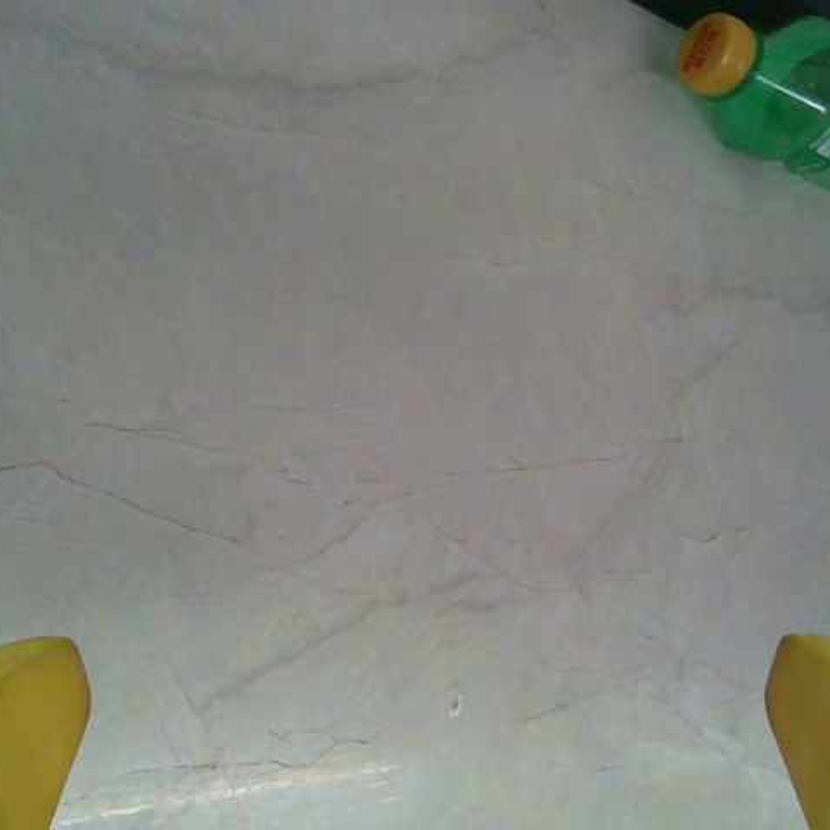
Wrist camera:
What lateral correction lines the TCP up with the orange-yellow cap?
a) 124 mm to the right
b) 124 mm to the left
a)
How far in front of the end effector tip, along its axis, is the orange-yellow cap?
a) 494 mm
b) 253 mm
b)
what's the in-plane offset to the green bottle from the tool tip's line
a) 167 mm to the right; 70 mm down
b) 167 mm to the left; 70 mm down
c) 167 mm to the right; 70 mm up
d) 167 mm to the left; 70 mm up
c)
Along the direction of approach, how far does the green bottle lie ahead of the tips?
a) 167 mm
b) 258 mm
c) 398 mm
d) 613 mm
b)
Which vertical adjustment, up or down in the camera picture, aims the jaws straight at the orange-yellow cap?
a) down
b) up
b)
